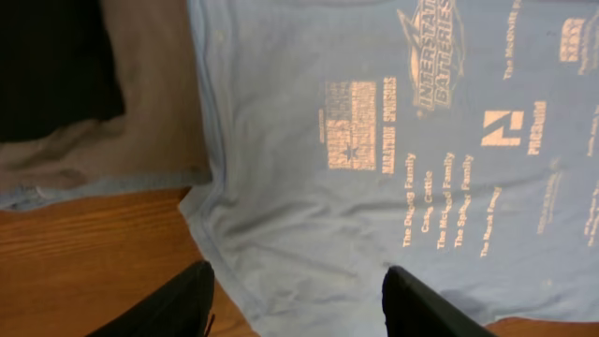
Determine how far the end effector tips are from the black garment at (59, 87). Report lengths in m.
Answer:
0.213
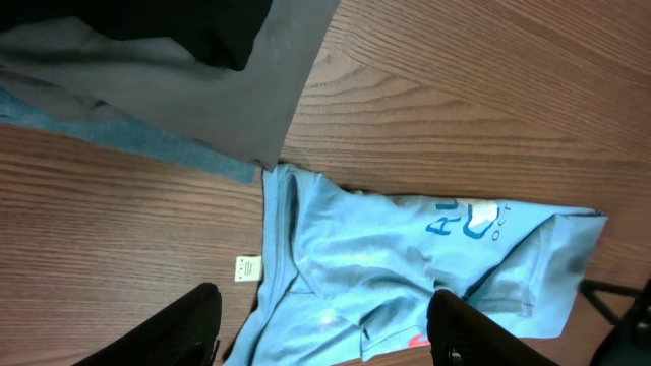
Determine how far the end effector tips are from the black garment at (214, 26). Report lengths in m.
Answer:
0.126
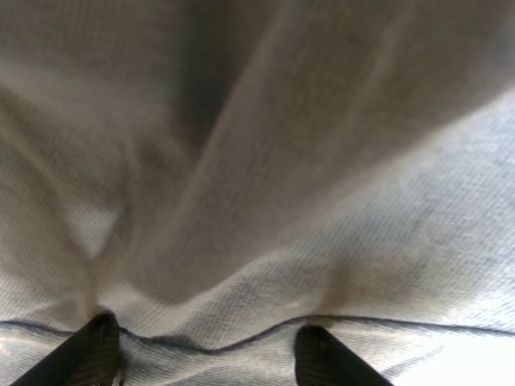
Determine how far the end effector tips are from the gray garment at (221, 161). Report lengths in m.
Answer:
0.049
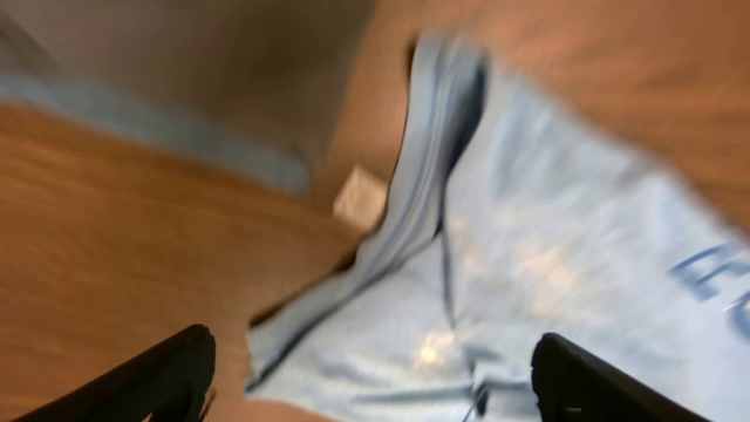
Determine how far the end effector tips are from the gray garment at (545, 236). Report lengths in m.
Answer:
0.159
